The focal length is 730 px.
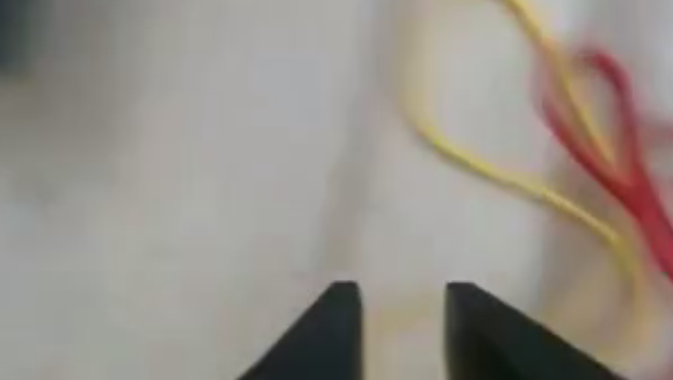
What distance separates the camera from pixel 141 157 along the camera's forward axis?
15.8cm

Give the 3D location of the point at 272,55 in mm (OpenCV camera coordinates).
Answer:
(-15, -30, 165)

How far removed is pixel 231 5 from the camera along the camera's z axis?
0.542 ft

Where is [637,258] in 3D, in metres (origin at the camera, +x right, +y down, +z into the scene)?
(0.068, 0.016, 0.166)

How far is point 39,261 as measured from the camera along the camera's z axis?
153 millimetres

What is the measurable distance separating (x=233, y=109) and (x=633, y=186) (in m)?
0.093

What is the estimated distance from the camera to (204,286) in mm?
156

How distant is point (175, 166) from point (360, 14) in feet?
0.179

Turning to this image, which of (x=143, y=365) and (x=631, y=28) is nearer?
(x=143, y=365)

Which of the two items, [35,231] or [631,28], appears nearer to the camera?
[35,231]

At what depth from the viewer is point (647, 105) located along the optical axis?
17.2 cm

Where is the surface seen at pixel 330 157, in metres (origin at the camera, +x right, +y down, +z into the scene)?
(-0.001, -0.007, 0.163)

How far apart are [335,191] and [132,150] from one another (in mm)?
45

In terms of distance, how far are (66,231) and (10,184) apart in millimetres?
16

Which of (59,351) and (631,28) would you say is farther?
(631,28)

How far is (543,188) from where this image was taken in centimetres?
16.6

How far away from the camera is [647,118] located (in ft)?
0.564

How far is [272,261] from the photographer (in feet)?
0.519

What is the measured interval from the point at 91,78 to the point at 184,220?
3.8cm

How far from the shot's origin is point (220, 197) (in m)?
0.159

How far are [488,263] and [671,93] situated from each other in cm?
6.1
